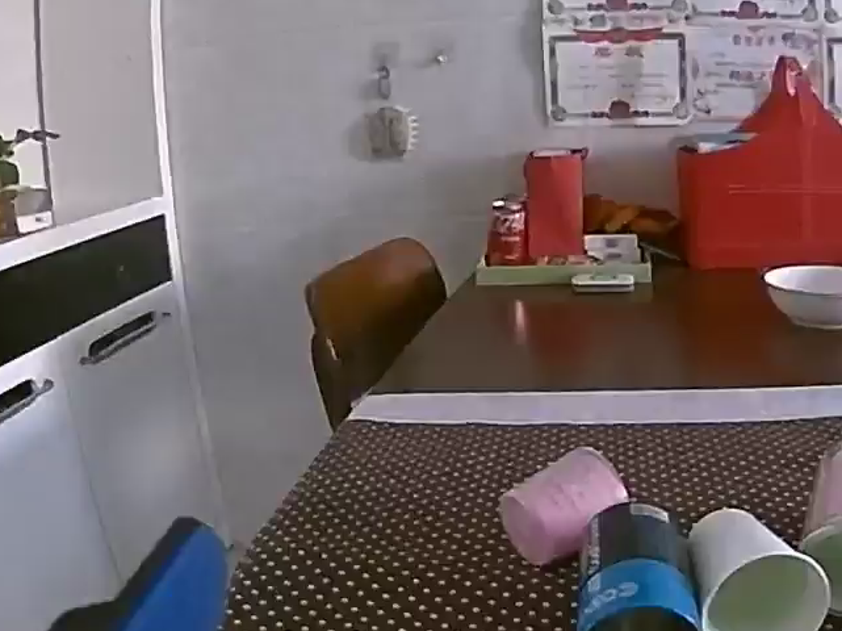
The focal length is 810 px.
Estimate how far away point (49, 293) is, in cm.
122.8
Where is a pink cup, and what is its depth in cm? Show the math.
Pixel: (547, 513)
Edges: (513, 541), (615, 473)
Apparent span = sqrt((615 - 513)^2 + (541 - 473)^2) = 123 px
Real span ≈ 8.3 cm
Depth = focal length * real span / apparent span = 810 * 8.3 / 123 = 54.7 cm
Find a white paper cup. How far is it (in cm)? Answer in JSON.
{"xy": [766, 597], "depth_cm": 42.0}
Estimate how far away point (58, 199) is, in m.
1.66
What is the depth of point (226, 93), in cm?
160.3
